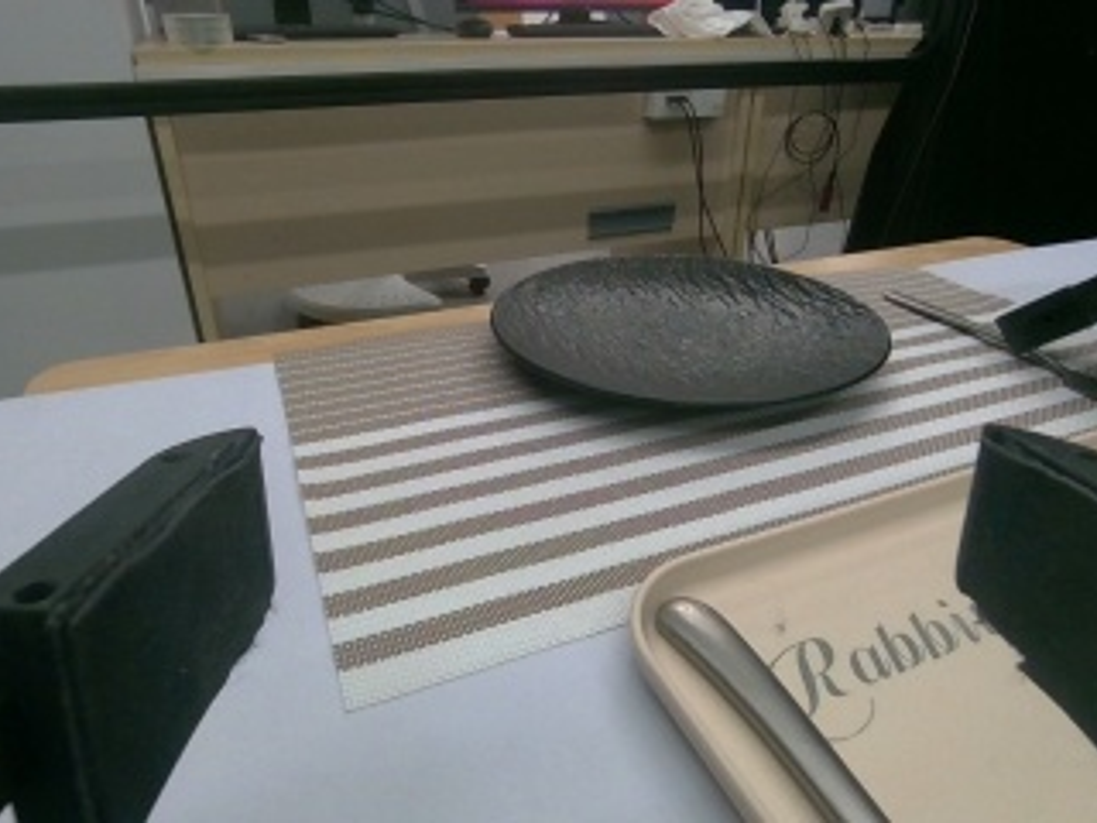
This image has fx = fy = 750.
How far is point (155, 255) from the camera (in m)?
1.267
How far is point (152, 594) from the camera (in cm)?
6.5
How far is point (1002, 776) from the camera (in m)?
0.182
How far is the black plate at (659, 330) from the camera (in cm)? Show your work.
Physical size ≈ 20.0 cm
Opposite edges: (495, 332), (886, 332)
Size in the image = 886 − 495 = 391 px
Distance from the camera = focal length × physical size ÷ size in the image = 750 × 20.0 ÷ 391 = 38.4 cm
